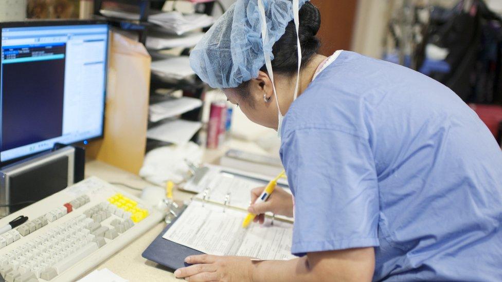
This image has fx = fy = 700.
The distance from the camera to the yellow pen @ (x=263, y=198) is 4.2 ft.
